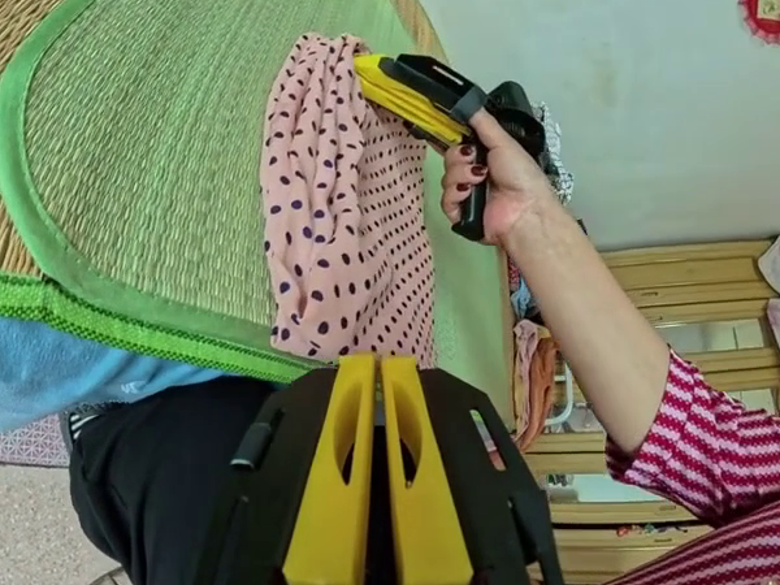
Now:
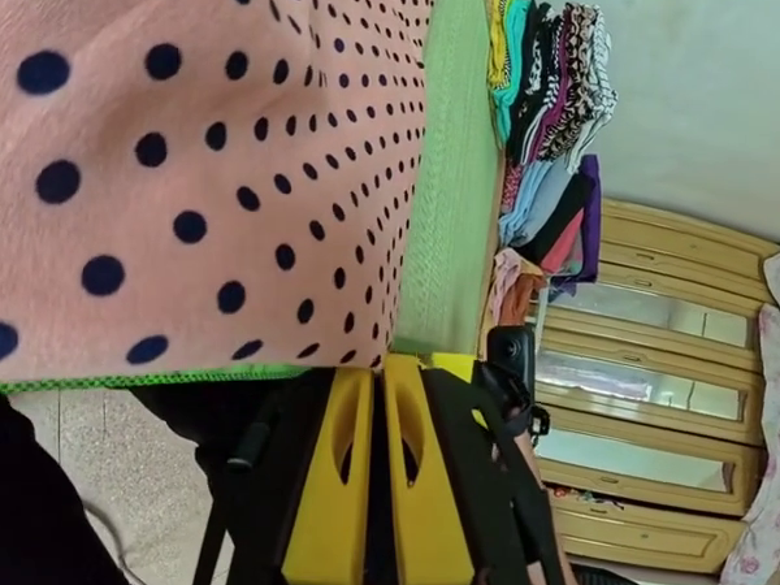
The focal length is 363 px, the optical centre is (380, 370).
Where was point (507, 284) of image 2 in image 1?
[530, 350]
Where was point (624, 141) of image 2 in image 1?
[603, 198]
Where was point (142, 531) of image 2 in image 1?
out of view
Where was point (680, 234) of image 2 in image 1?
[676, 263]
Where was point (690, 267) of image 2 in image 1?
[693, 289]
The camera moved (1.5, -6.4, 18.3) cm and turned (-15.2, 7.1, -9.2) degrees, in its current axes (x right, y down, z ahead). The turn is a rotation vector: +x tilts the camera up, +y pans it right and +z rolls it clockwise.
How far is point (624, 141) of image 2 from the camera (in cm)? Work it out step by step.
Match in image 1: (603, 198)
Lens distortion: too large to triangulate
Depth ≈ 114.8 cm
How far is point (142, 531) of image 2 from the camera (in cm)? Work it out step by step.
Match in image 1: out of view, so can't triangulate
Depth ≈ 70.4 cm
